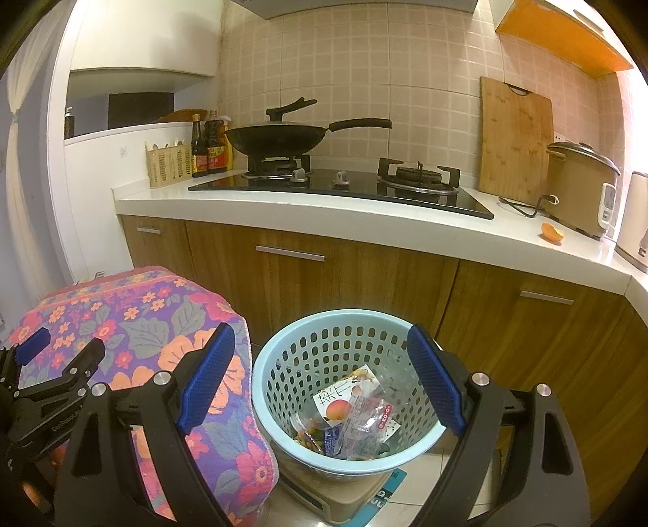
Estimate the camera's range to the white countertop at pixel (x=284, y=211). Measure in cm.
41.5 centimeters
I'd like to know which is nearer the camera: the black hob at pixel (x=344, y=189) or the spot at (x=150, y=350).
the spot at (x=150, y=350)
Which of the spot at (x=185, y=170) and the spot at (x=419, y=303) is at the greater distance from the camera?
the spot at (x=185, y=170)
Identify the one closer to the camera: the spot at (x=395, y=166) or the spot at (x=179, y=348).
the spot at (x=179, y=348)
What depth would a depth sensor at the camera report for the spot at (x=465, y=350), in cm?
42.2 centimeters
